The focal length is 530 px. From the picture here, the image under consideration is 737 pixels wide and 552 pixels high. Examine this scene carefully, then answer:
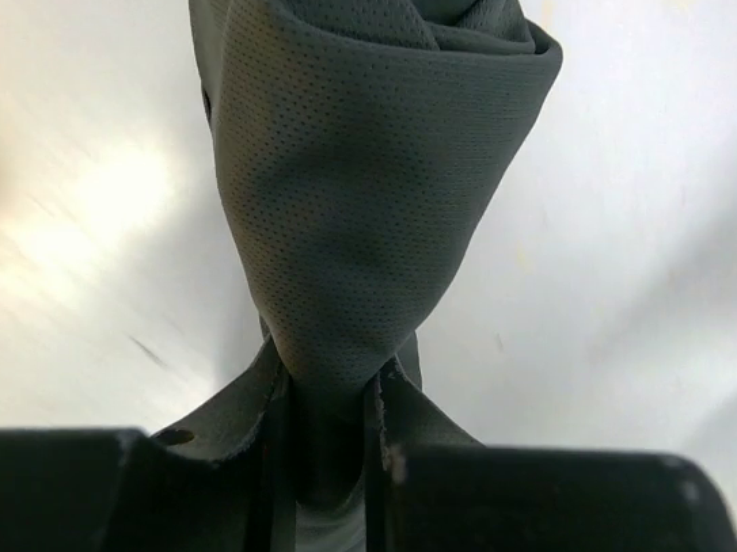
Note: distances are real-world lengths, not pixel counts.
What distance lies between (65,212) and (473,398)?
20.2 centimetres

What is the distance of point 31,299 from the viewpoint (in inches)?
8.00

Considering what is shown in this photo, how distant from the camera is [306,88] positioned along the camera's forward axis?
79 mm

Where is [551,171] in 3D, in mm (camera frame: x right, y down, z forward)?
(87, -50, 253)

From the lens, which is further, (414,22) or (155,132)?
(155,132)

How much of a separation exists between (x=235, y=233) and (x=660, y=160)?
250 millimetres

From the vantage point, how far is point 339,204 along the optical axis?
0.088 meters

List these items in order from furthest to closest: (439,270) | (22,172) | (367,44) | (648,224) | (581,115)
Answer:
(648,224), (581,115), (22,172), (439,270), (367,44)

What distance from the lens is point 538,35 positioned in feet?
0.340

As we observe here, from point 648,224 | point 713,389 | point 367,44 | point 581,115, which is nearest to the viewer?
point 367,44

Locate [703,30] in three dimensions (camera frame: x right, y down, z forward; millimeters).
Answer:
(164, -120, 259)

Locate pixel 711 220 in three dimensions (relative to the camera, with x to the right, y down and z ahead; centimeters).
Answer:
(18.5, -3.0, 28.6)

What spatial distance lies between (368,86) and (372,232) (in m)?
0.024

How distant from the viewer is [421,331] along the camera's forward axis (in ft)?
0.829

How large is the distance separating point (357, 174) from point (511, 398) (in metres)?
0.219

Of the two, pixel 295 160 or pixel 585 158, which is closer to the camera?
pixel 295 160

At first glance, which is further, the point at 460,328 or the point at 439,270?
the point at 460,328

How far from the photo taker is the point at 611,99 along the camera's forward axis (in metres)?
0.254

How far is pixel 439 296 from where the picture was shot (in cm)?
10.5

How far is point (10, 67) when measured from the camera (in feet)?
0.607

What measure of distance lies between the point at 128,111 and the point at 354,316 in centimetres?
15.2

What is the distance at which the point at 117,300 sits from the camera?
21.2cm

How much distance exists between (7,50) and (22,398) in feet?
0.434
